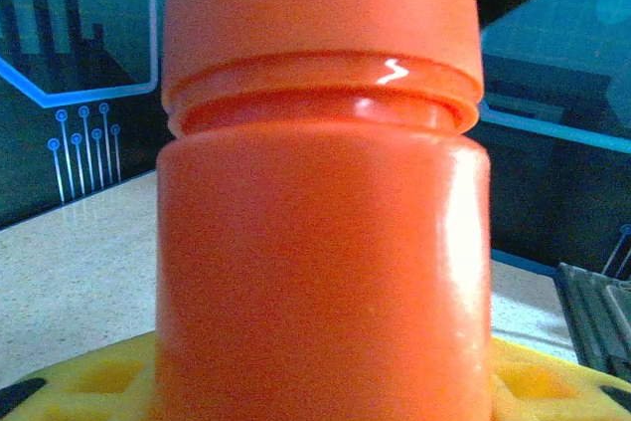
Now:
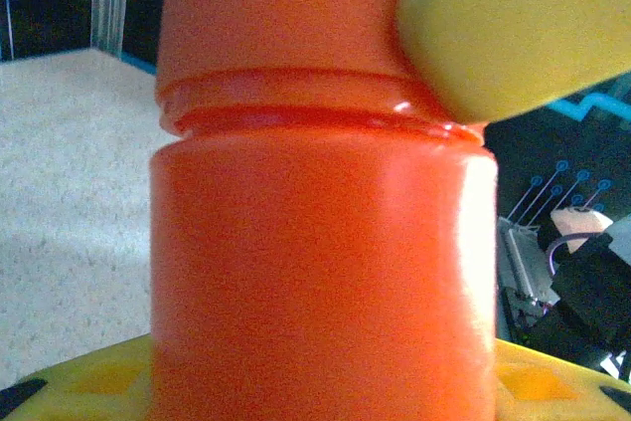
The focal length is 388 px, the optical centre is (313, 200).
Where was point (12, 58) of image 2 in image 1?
[119, 181]
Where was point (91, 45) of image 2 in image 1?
hidden
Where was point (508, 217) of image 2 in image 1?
[603, 272]
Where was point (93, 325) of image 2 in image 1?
out of view
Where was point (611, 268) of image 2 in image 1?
out of view
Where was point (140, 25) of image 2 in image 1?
hidden
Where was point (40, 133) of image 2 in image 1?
[140, 244]
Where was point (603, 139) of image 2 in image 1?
out of view
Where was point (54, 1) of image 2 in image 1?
[149, 130]
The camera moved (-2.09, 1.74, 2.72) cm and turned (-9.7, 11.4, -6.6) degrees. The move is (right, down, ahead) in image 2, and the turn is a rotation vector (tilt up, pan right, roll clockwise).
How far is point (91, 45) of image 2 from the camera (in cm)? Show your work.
Same point in image 1: hidden, so can't triangulate
Depth by eye ≈ 68.6 cm
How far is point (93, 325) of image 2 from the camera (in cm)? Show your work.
Same point in image 1: out of view, so can't triangulate
Depth by eye ≈ 27.8 cm
